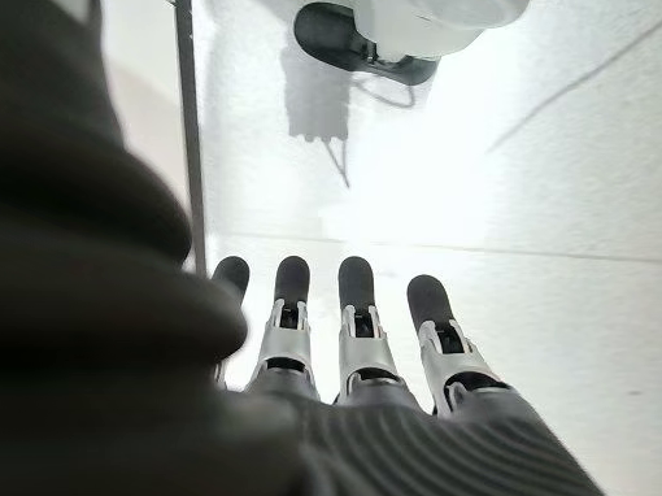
**Question:** Would the point at (217, 225) be more than 130 centimetres from the camera in this shot?
**Answer:** No.

**Question:** Need the farther of the point at (386, 3) and the point at (634, 314) from the camera.
**Answer:** The point at (634, 314).

**Question:** So how far away from us is the point at (391, 207) in this picture? Write numbers in words.
**Answer:** Fifty-four centimetres.

**Question:** What distance is the point at (578, 426) from the camera at? Write numbers in words.
**Answer:** Fifty-seven centimetres.

**Question:** Estimate depth: the point at (399, 288). Write numbers in words.
**Answer:** Fifty-six centimetres.

